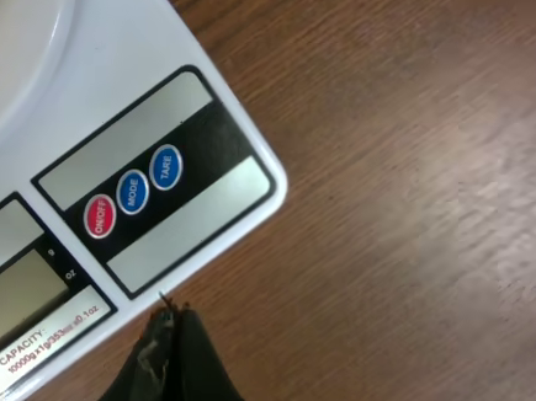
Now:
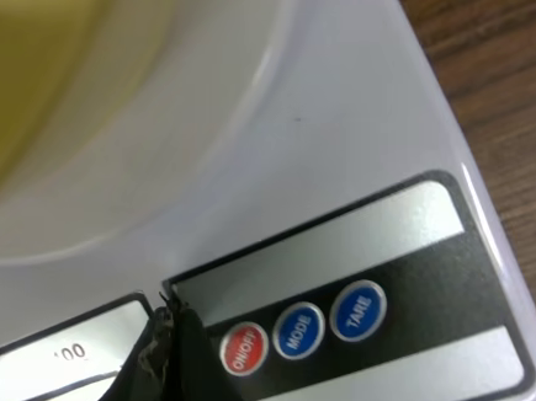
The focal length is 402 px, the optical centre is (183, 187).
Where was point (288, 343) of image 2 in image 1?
[128, 202]
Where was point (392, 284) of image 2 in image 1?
[181, 143]
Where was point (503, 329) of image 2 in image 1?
[250, 157]
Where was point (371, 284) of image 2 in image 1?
[169, 146]
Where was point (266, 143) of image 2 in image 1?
[80, 66]
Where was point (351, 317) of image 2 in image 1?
[163, 172]
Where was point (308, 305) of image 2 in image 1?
[134, 171]
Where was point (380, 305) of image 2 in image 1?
[177, 159]
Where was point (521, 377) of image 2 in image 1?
[269, 185]
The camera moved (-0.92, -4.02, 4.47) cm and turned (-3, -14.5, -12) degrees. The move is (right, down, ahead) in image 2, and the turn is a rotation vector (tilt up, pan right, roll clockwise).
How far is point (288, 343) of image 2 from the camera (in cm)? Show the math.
In image 1: (128, 202)
Lens distortion: small
With the camera's turn undone = (128, 202) rotated by (3, 14.5, 12) degrees = (230, 180)
Parallax in y = 180 − 343 = -163 px
Pixels from centre = 180 − 187 = -7 px
Depth = (focal length × move down − pixels from centre × move ahead) / parallax = (402 × (-4.02) − (-7) × 4.47) / (-163) = (-1616.04 − (-31.29)) / (-163) = -1584.75 / (-163) = 9.7 cm
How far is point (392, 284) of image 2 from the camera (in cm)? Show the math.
In image 1: (181, 143)
Lens distortion: small
With the camera's turn undone = (181, 143) rotated by (3, 14.5, 12) degrees = (297, 131)
Parallax in y = 131 − 284 = -153 px
Pixels from centre = 131 − 187 = -56 px
Depth = (focal length × move down − pixels from centre × move ahead) / parallax = (402 × (-4.02) − (-56) × 4.47) / (-153) = (-1616.04 − (-250.32)) / (-153) = -1365.72 / (-153) = 8.9 cm
